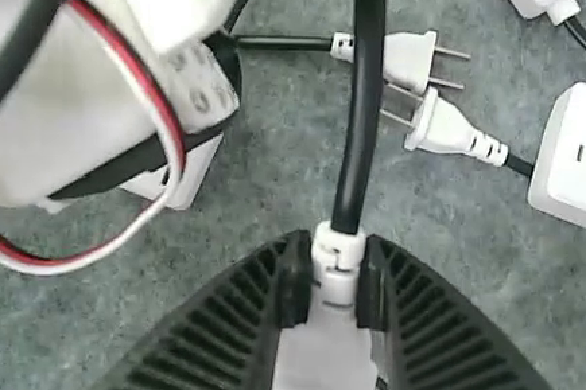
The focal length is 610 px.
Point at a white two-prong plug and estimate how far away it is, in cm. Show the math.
Position in the image: (439, 131)
Edges: (440, 154), (450, 104)
Size in the image = sqrt((450 - 440)^2 + (154 - 104)^2) = 51 px
True size: about 1.9 cm
Distance = focal length * true size / size in the image = 610 * 1.9 / 51 = 22.7 cm
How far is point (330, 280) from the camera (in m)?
0.11
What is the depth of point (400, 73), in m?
0.23
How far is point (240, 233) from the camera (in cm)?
22.5
